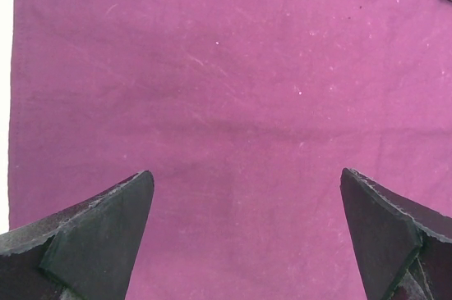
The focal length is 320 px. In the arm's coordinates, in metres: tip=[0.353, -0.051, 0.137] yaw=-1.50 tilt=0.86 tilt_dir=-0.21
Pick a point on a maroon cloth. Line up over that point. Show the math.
Maroon cloth: at (240, 60)
Going straight down, the gripper lands at: (207, 146)
Offset right in the picture ≈ 0.027 m
Offset up in the picture ≈ 0.071 m
Picture right, in the arm's axes = (cos(yaw), sin(yaw)) = (cos(-1.50), sin(-1.50)) = (0.071, -0.997)
Picture up, in the arm's axes = (-sin(yaw), cos(yaw)) = (0.997, 0.071)
Move = offset right · picture right + offset up · picture up = 0.027 · (0.071, -0.997) + 0.071 · (0.997, 0.071) = (0.073, -0.022) m
New position = tip + move = (0.353, -0.051) + (0.073, -0.022) = (0.426, -0.073) m
Distance to move = √(0.073² + (-0.022)²) = 0.076 m
Lined up to begin with (within 0.02 m)? 0.076 ≥ 0.02, so no
